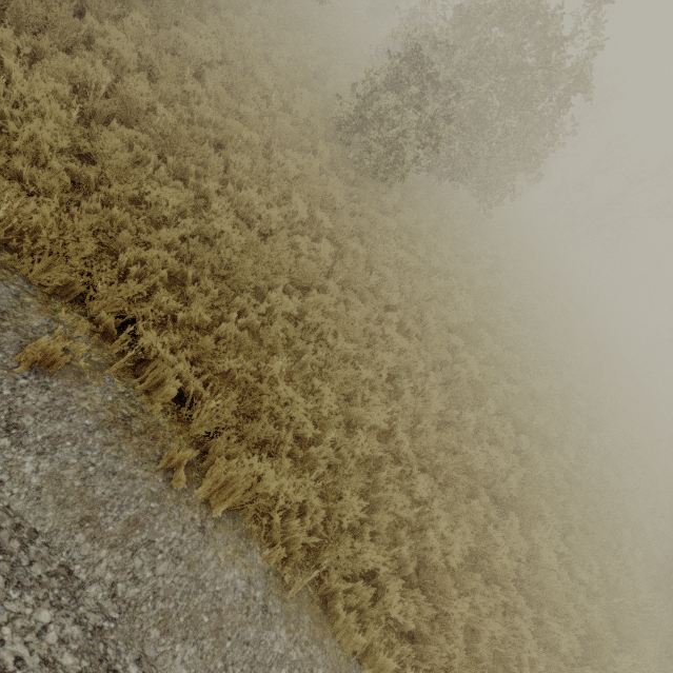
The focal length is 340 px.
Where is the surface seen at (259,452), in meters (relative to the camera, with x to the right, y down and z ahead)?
(-1.02, 1.54, 4.49)

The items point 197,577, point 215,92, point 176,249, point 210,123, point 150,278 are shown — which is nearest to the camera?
point 197,577

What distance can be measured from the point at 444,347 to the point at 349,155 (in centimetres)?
643

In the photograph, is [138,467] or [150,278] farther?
[150,278]

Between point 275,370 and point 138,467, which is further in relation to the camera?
point 275,370

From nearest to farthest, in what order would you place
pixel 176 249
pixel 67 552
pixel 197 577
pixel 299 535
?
pixel 67 552, pixel 197 577, pixel 299 535, pixel 176 249

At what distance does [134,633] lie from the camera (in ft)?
8.88

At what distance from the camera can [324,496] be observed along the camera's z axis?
4950 mm

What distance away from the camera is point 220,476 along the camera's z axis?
3.61 m

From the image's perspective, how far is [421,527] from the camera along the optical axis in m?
5.75

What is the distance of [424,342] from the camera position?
26.7 feet

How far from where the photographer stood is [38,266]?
12.1ft

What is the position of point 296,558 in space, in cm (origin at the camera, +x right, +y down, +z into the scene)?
(-46, 254, 386)

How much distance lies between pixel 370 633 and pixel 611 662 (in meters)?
7.47

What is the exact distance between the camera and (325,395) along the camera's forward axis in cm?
514

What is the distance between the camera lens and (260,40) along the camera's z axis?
10776 millimetres

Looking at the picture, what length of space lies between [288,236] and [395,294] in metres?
2.86

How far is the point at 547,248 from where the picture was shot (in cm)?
2863

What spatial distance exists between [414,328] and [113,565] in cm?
703

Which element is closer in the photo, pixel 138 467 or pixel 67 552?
pixel 67 552

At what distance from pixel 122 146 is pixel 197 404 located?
424 cm

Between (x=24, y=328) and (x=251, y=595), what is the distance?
344 cm

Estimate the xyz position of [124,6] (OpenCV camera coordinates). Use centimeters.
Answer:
(-441, -687, 700)
